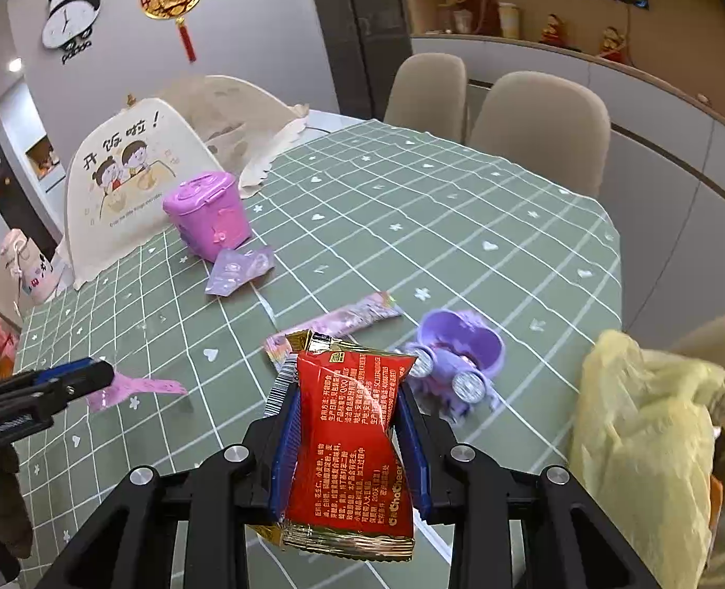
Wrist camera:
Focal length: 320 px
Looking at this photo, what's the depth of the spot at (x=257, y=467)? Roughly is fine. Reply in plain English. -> About 7 centimetres from the camera.
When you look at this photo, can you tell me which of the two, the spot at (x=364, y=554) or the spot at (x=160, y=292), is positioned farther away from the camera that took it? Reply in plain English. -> I'd go with the spot at (x=160, y=292).
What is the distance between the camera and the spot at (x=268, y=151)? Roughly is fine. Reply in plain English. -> Maybe 60 centimetres.
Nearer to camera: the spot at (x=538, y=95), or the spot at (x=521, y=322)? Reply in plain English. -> That would be the spot at (x=521, y=322).
